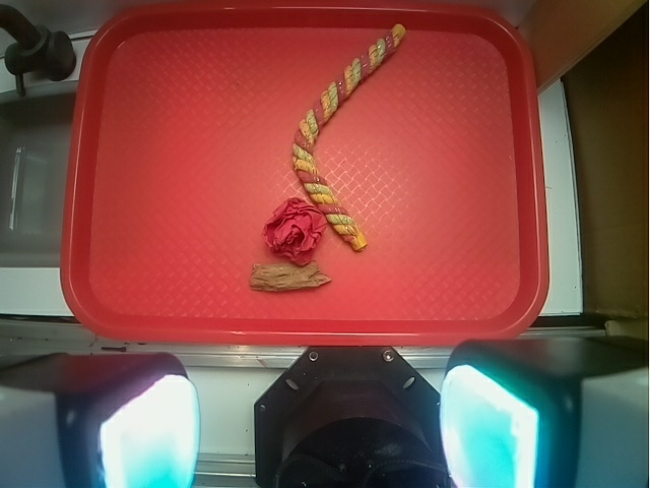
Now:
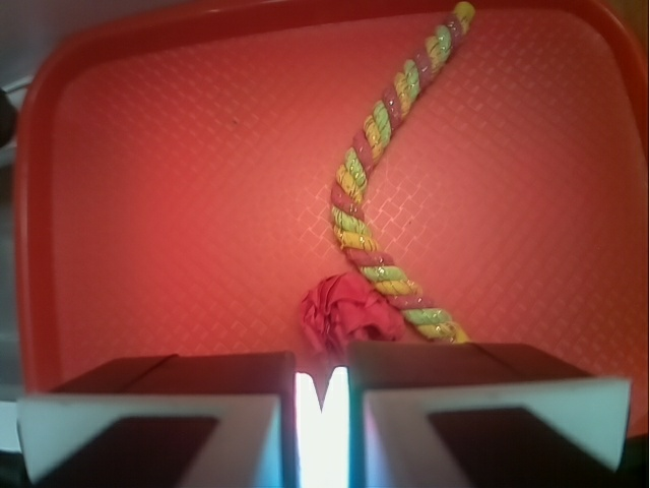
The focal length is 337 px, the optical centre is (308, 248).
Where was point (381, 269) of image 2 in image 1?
[317, 185]
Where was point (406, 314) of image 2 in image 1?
[328, 217]
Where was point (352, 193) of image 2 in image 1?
[307, 136]
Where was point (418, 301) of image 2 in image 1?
[337, 209]
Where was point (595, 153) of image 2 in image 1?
[475, 132]
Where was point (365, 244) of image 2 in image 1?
[309, 168]
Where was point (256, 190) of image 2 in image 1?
[246, 130]
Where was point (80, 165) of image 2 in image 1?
[125, 99]
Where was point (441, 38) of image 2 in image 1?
[379, 46]
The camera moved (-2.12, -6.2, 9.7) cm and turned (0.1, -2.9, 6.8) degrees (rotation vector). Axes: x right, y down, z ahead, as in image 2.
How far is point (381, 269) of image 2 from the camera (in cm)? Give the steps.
Same point in image 1: (317, 185)
Lens distortion: small
Corrected for the turn = (317, 185) rotated by (-0.1, 2.9, -6.8) degrees = (327, 184)
Parallax in y = 184 - 269 = -85 px
Pixels from centre = 184 - 248 = -64 px
Depth = (focal length × move down - pixels from centre × move ahead) / parallax = (337 × (-6.2) - (-64) × 9.7) / (-85) = (-2089.4 - (-620.8)) / (-85) = -1468.6 / (-85) = 17.3 cm
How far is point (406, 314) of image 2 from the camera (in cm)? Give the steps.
Same point in image 1: (328, 217)
Lens distortion: small
Corrected for the turn = (328, 217) rotated by (-0.1, 2.9, -6.8) degrees = (341, 214)
Parallax in y = 214 - 314 = -100 px
Pixels from centre = 214 - 248 = -34 px
Depth = (focal length × move down - pixels from centre × move ahead) / parallax = (337 × (-6.2) - (-34) × 9.7) / (-100) = (-2089.4 - (-329.8)) / (-100) = -1759.6 / (-100) = 17.6 cm
